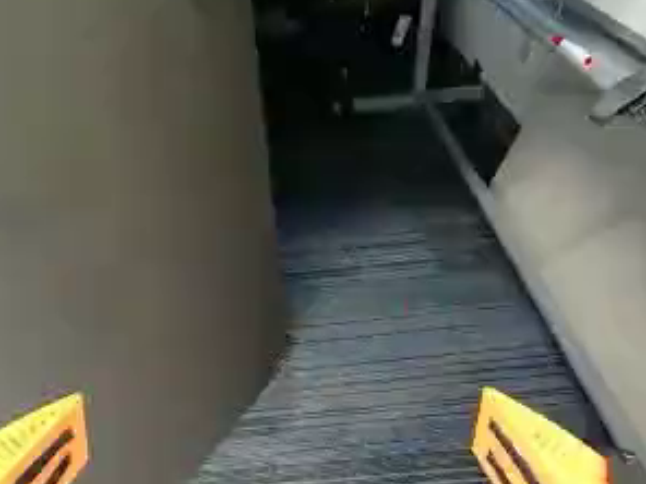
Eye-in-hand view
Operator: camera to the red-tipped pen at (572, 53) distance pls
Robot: around 103.6 centimeters
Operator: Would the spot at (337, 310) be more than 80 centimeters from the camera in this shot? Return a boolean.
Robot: true
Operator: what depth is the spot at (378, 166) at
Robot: around 200.8 centimeters
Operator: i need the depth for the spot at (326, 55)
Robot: around 274.2 centimeters
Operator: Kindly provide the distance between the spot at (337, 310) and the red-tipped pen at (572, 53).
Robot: around 80.2 centimeters
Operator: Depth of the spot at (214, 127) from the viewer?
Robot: around 86.0 centimeters
